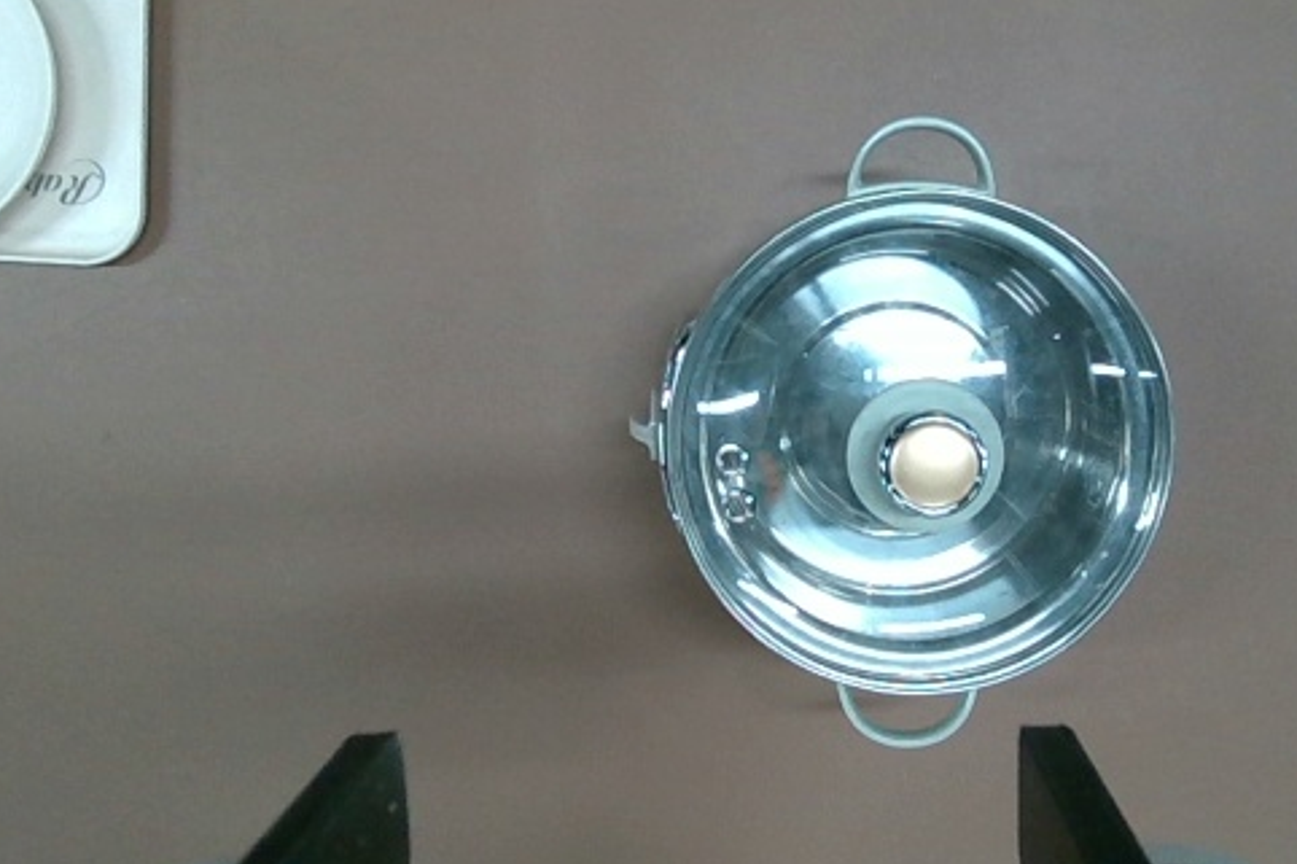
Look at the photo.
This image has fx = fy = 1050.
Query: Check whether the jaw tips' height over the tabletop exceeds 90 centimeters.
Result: no
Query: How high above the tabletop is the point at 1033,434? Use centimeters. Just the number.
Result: 5.3
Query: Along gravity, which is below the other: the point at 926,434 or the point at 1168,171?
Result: point at 1168,171
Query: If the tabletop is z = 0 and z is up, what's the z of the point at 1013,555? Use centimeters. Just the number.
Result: 6.0
